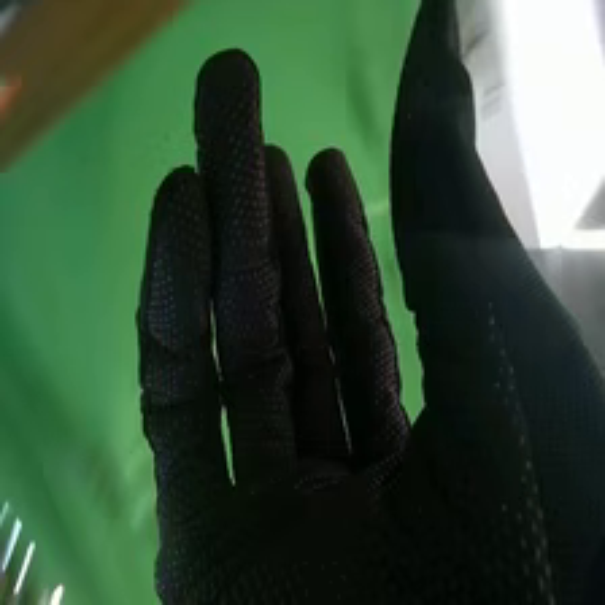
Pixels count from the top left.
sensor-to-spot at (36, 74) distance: 280 mm
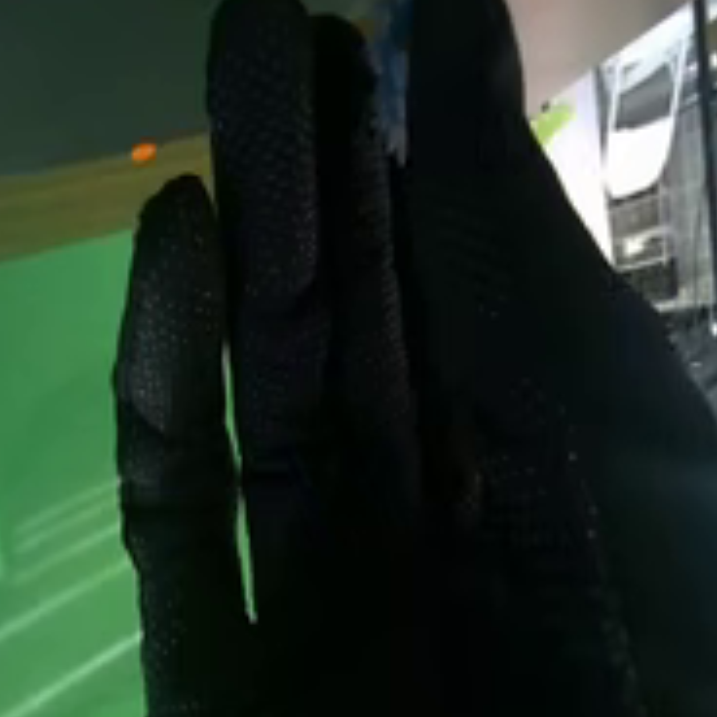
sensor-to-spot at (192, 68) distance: 200 mm
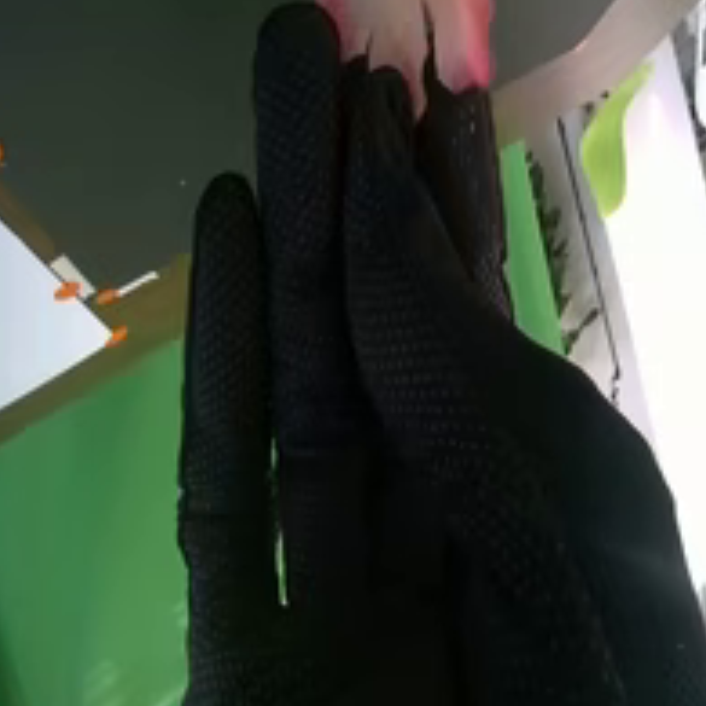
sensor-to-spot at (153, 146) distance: 195 mm
